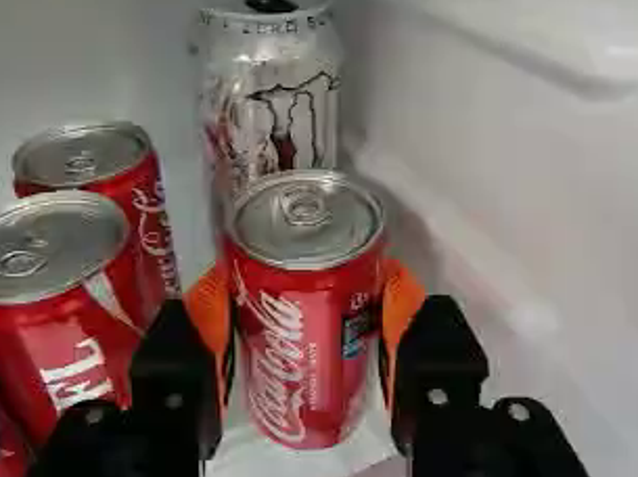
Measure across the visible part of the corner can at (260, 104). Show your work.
Actual size ≈ 5.8 cm
Edge pixels: (199, 114), (340, 93)
Apparent size = √((340 - 199)² + (114 - 93)²) = 143 px
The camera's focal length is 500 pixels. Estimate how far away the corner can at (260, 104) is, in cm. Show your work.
Depth = focal length × actual size / apparent size = 500 × 5.8 / 143 = 20.3 cm
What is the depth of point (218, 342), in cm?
14.8
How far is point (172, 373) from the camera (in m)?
0.124
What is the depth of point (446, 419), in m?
0.120
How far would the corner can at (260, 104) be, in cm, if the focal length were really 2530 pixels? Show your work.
Depth = focal length × actual size / apparent size = 2530 × 5.8 / 143 = 102.6 cm
